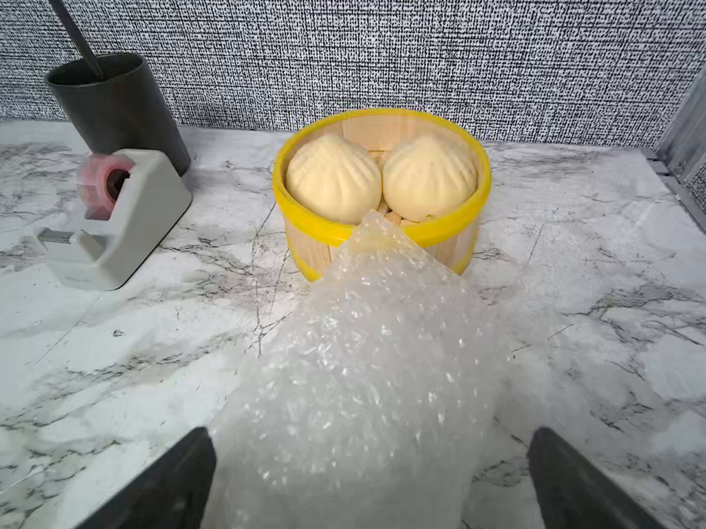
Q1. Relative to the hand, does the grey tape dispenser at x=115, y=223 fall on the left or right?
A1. Left, I think.

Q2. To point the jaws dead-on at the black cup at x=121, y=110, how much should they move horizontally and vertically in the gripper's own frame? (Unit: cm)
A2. Shift 22.3 cm left and 7.9 cm up.

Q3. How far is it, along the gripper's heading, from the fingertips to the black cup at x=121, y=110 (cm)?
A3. 24.4 cm ahead.

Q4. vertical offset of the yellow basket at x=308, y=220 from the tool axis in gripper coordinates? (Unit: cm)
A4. The gripper should go 2.2 cm up.

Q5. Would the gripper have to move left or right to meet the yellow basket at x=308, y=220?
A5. Left, that's it.

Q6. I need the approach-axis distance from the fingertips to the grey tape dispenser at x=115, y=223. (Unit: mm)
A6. Close to 172 mm.

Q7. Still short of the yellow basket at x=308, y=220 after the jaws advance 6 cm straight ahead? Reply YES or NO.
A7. YES

